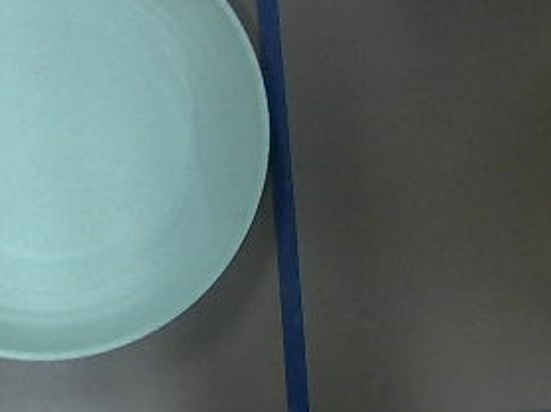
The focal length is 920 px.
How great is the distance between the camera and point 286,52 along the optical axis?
0.43 meters

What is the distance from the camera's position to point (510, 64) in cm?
44.2

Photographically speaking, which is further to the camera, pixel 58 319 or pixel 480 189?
pixel 480 189

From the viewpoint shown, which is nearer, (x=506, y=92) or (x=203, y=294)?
(x=203, y=294)

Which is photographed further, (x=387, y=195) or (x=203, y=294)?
(x=387, y=195)

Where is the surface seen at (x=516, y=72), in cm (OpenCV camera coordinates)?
(11.1, -6.2, 44.2)

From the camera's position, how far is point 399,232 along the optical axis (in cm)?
43.7

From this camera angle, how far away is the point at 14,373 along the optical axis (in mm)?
417

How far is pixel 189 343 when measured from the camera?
0.43 meters

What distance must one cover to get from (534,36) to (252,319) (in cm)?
18.6

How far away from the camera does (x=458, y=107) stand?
439mm

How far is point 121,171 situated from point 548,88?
0.662 ft

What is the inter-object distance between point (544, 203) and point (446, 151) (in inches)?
2.04

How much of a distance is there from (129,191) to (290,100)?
8.6 centimetres

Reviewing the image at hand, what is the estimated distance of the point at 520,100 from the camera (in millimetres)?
442

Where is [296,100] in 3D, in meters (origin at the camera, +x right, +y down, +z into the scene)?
(0.009, -0.049, 0.431)

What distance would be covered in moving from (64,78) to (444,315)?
0.21m

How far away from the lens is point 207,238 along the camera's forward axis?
0.41 m

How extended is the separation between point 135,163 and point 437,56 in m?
0.15

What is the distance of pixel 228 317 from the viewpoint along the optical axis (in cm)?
42.8

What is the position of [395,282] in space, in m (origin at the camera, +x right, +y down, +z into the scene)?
(0.056, 0.036, 0.437)
